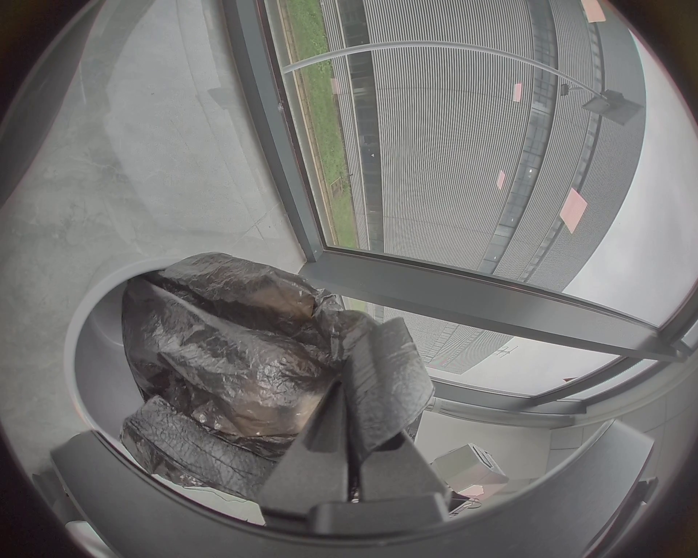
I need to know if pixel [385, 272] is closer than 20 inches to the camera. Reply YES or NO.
NO
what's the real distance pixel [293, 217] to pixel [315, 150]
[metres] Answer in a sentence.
The estimated distance from pixel [315, 150] to pixel [293, 217] is 0.213 metres.
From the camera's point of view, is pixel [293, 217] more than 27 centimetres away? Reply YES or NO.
YES
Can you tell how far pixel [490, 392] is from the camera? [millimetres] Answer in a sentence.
The camera sees pixel [490, 392] at a depth of 1463 millimetres.
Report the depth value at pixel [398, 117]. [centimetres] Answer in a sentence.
In this image, the depth of pixel [398, 117] is roughly 32.9 centimetres.
